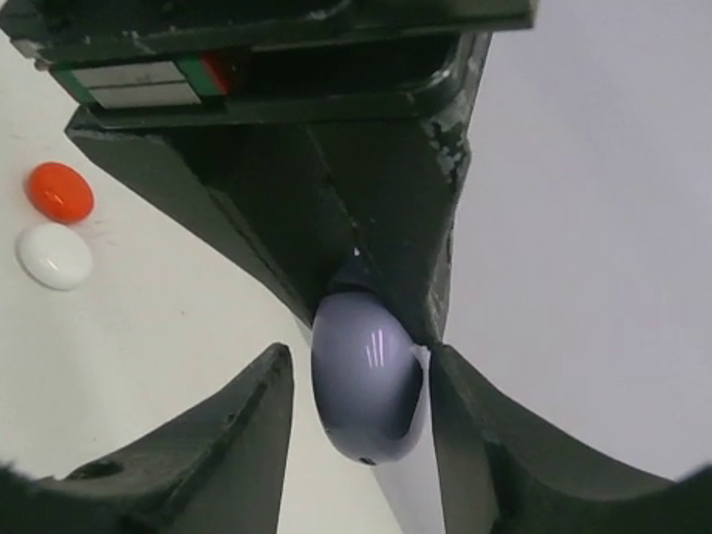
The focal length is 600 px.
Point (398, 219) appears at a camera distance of 9.8 centimetres.
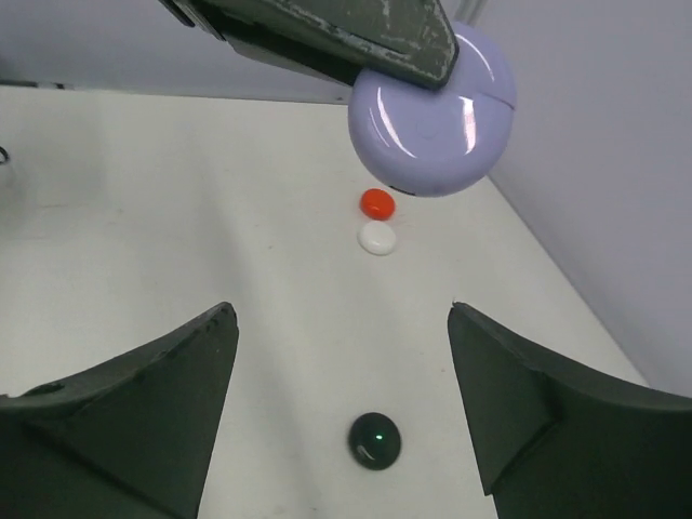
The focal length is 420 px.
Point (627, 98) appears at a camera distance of 54.7 centimetres.
